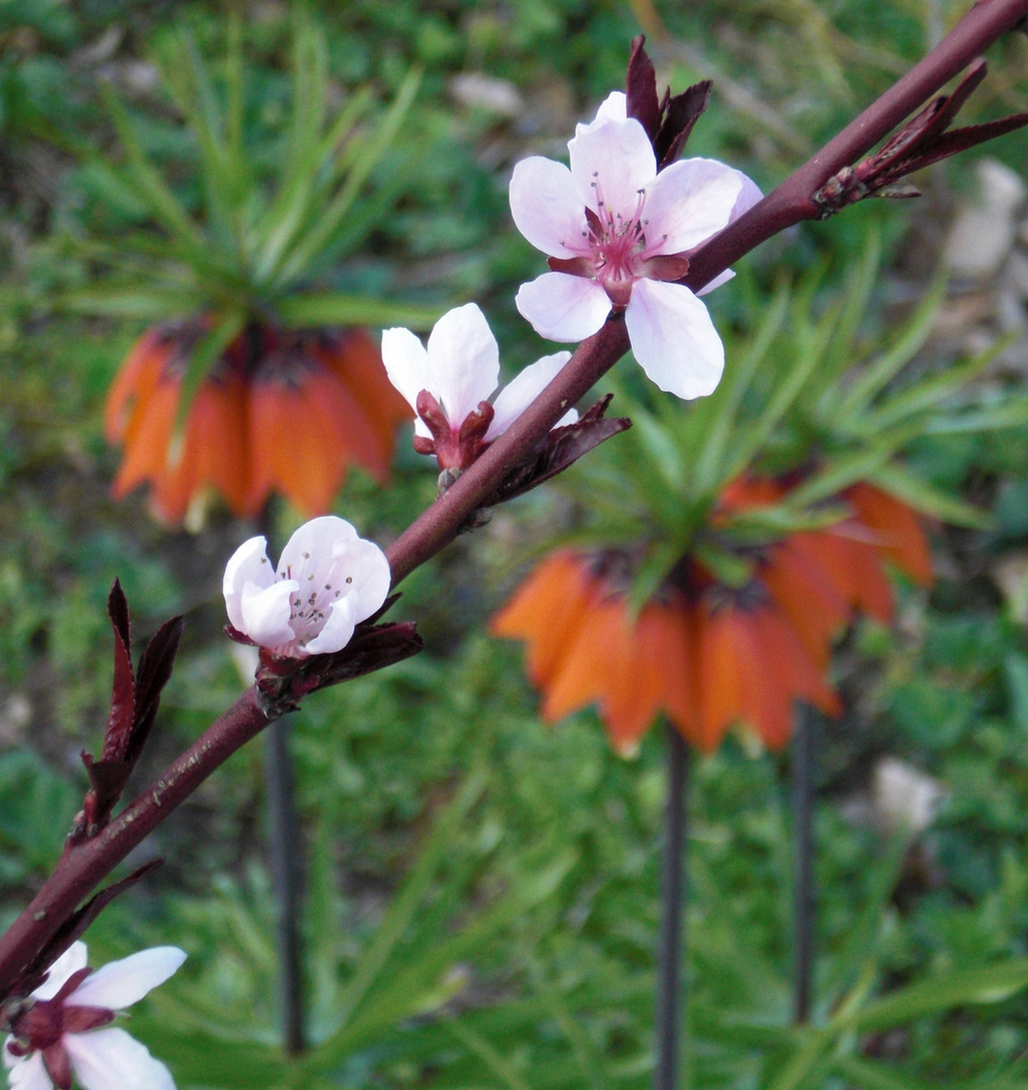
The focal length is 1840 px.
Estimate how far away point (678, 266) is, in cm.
23.4
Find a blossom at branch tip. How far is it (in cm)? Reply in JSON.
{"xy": [627, 244], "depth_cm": 23.4}
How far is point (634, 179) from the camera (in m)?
0.232
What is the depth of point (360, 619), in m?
0.231
